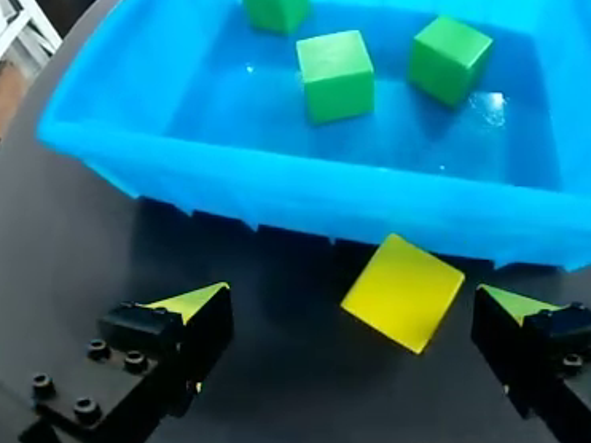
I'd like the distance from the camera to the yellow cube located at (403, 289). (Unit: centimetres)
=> 10.0
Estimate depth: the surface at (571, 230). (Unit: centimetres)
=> 5.7
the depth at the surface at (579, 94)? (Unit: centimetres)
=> 10.4
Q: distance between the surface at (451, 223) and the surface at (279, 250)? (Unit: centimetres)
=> 8.7
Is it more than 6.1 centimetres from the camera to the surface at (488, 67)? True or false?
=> true
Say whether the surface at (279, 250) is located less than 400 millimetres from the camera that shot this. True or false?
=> true
